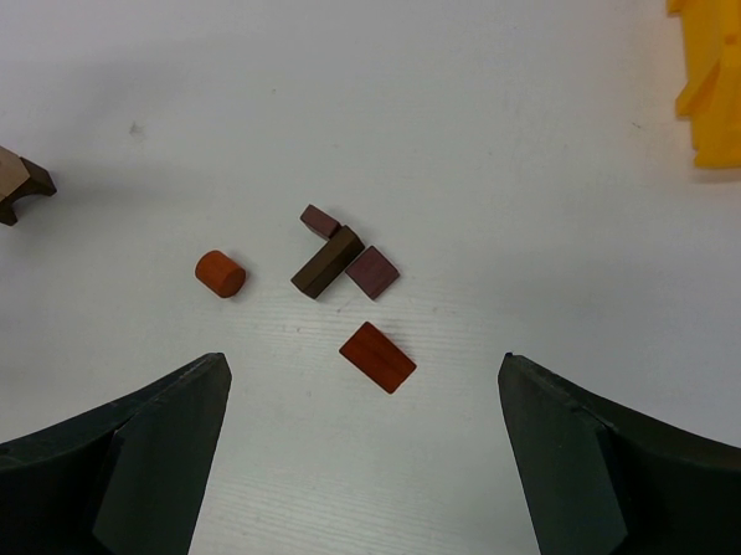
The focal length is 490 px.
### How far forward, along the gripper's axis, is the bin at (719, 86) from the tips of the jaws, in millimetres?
211 millimetres.

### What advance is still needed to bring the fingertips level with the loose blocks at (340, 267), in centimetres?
18.4 centimetres.

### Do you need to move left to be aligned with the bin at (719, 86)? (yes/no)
No.

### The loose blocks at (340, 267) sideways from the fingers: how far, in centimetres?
Left: 1.7 centimetres.

